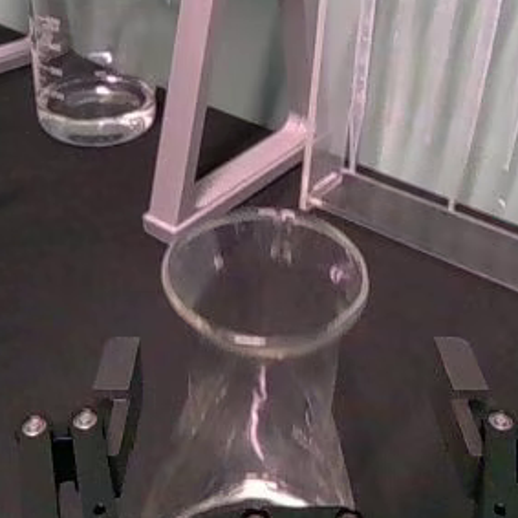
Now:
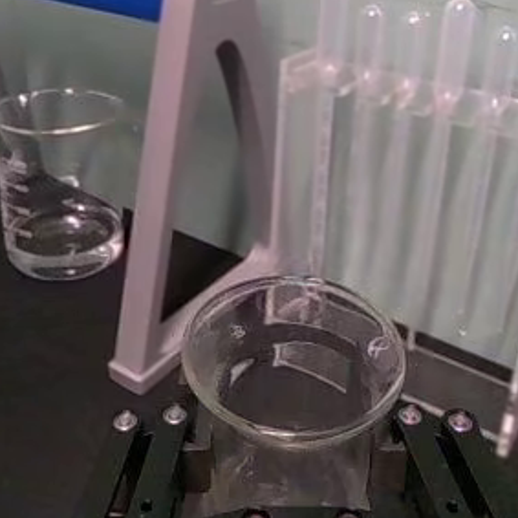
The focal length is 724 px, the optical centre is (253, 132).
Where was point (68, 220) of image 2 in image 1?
[100, 91]
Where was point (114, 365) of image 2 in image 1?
[149, 217]
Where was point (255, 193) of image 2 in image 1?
[293, 58]
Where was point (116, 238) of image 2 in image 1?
[148, 111]
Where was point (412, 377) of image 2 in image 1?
[451, 240]
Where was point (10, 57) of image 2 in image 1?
out of view
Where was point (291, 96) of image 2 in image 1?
out of view
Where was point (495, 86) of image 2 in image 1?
out of view
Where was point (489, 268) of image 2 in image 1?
out of view
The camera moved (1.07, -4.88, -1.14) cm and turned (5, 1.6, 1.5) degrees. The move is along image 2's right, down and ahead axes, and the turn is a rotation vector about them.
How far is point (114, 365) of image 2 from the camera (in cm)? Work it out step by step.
Same point in image 1: (149, 217)
Lens distortion: small
Corrected for the turn = (149, 217) rotated by (-5, -1.6, -1.5) degrees = (130, 285)
Parallax in y = 285 - 365 = -80 px
Pixels from centre = 285 - 132 = 153 px
Depth = (focal length * move down - pixels from centre * move ahead) / parallax = (724 * (-4.88) - 153 * (-1.14)) / (-80) = (-3533.12 - (-174.42)) / (-80) = -3358.7 / (-80) = 42.0 cm
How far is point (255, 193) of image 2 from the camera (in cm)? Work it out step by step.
Same point in image 1: (293, 58)
Lens distortion: small
Corrected for the turn = (293, 58) rotated by (-5, -1.6, -1.5) degrees = (271, 121)
Parallax in y = 121 - 193 = -72 px
Pixels from centre = 121 - 132 = -11 px
Depth = (focal length * move down - pixels from centre * move ahead) / parallax = (724 * (-4.88) - (-11) * (-1.14)) / (-72) = (-3533.12 - 12.54) / (-72) = -3545.66 / (-72) = 49.2 cm
